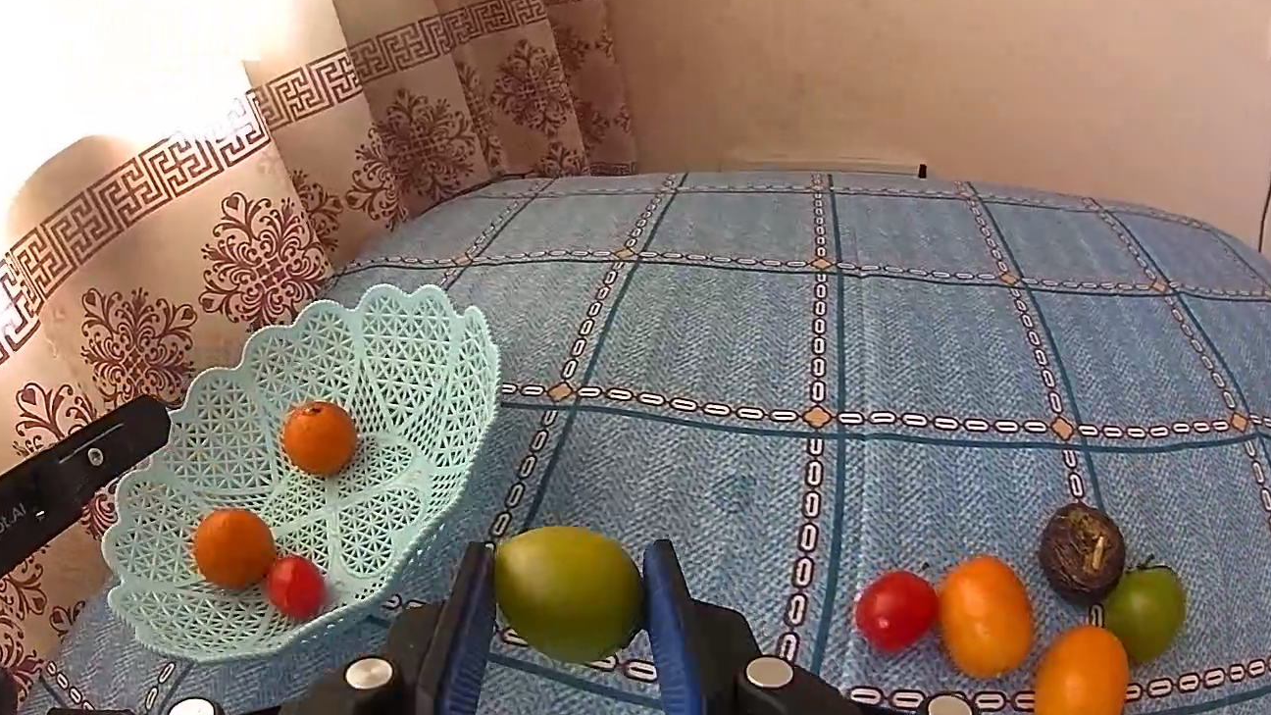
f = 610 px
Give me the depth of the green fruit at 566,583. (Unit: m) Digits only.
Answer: 0.11
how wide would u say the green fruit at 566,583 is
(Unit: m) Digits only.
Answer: 0.03
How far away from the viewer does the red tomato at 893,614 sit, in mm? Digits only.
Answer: 168
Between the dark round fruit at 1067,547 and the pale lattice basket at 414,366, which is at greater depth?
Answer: pale lattice basket
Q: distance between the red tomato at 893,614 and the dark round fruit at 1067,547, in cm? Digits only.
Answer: 8
